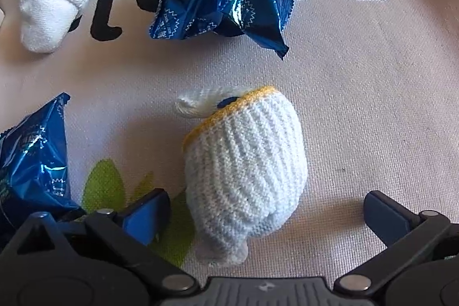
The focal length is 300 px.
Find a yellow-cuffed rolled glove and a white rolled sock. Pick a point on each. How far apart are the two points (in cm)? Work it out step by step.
Yellow-cuffed rolled glove: at (243, 166), depth ~ 11.6 cm
White rolled sock: at (55, 3), depth ~ 16.6 cm
Offset across the image ~ 17.6 cm
Depth offset = 16.6 - 11.6 = 5.0 cm
Total distance = sqrt(offset across the image**2 + depth offset**2) = sqrt(17.6**2 + 5.0**2) = 18.3 cm
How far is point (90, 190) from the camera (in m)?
0.154
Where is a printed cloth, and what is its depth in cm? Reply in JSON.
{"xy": [406, 85], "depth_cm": 17.7}
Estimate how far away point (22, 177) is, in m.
0.112
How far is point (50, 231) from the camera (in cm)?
6.7
